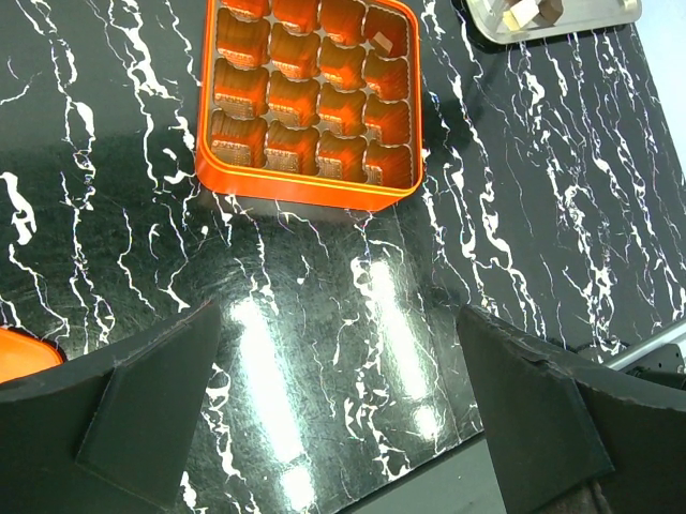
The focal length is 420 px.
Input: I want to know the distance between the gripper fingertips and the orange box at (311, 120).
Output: 255 millimetres
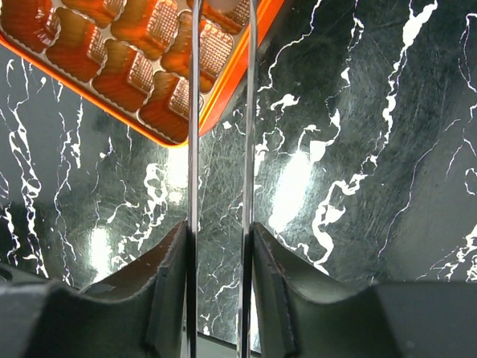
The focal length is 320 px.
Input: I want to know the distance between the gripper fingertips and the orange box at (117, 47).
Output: 175 millimetres
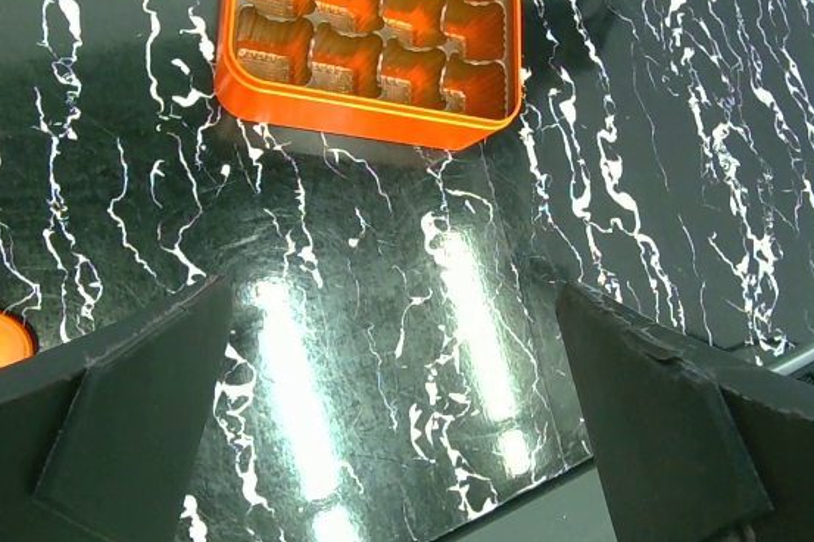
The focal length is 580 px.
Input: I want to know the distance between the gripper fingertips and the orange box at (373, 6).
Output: 270 millimetres
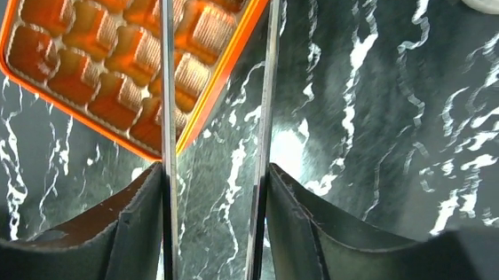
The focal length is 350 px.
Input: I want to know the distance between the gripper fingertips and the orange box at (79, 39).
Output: 211 millimetres
